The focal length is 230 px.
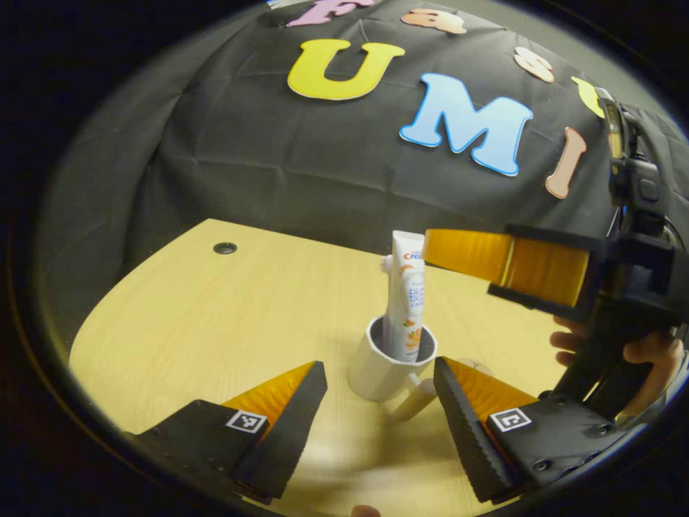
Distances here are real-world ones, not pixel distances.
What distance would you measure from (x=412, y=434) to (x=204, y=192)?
2.906ft

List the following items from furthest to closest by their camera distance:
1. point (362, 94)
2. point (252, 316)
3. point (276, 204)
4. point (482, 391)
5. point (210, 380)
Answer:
point (276, 204) > point (362, 94) > point (252, 316) > point (210, 380) > point (482, 391)

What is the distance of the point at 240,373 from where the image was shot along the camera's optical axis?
0.238 metres

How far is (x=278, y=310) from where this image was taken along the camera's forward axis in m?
0.365

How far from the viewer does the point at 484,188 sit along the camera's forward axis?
61.9 cm

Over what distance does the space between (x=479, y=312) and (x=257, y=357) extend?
0.495 meters

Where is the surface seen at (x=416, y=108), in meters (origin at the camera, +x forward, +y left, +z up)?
(0.501, -0.186, 0.494)

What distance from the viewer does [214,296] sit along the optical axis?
35.0cm

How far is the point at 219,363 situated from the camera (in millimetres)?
240

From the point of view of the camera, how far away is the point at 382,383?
21.0 cm

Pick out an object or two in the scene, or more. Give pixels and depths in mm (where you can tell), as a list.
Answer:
- wooden desk (217, 316): 314 mm
- desktop (225, 247): 508 mm
- toothpaste tube (406, 294)
- white cup (385, 370): 197 mm

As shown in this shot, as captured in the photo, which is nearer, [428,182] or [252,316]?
[252,316]

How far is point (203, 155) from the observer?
1.921 ft

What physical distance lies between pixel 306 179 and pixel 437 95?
48.9 centimetres

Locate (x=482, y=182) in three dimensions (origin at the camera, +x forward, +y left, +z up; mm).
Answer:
(607, -437, 289)

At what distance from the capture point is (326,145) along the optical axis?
1.905 ft

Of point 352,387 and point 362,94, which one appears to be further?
point 362,94

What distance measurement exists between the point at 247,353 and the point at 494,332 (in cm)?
49.1
